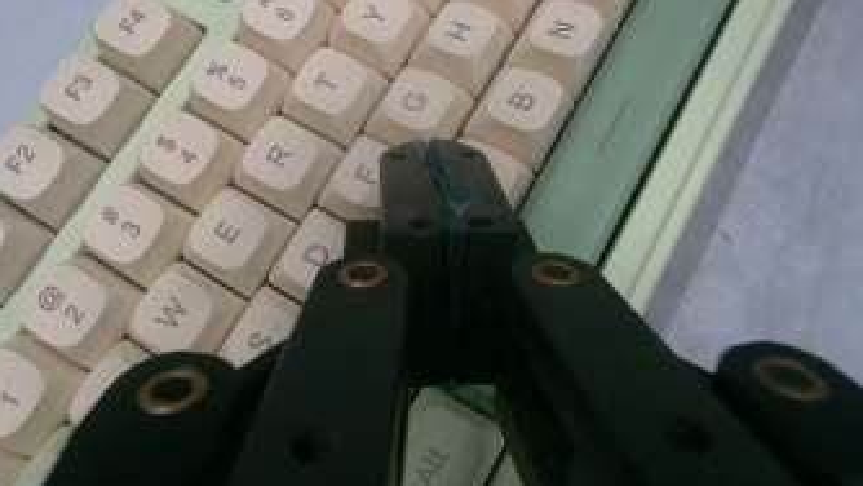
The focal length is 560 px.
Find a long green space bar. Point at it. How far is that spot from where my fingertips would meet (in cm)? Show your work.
Where the fingertips would meet: pixel (423, 201), depth ≈ 10.8 cm
Long green space bar: pixel (639, 109), depth ≈ 11.0 cm
Forward = object depth - fingertip depth = 11.0 - 10.8 = 0.2 cm
Right of the fingertips ≈ 4.3 cm
Down from the fingertips ≈ -1.8 cm
Distance = √(forward² + right² + down²) = √(0.2² + 4.3² + (-1.8)²) = 4.7 cm
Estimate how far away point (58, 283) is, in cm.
10.9
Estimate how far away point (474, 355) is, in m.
0.09
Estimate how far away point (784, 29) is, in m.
0.14
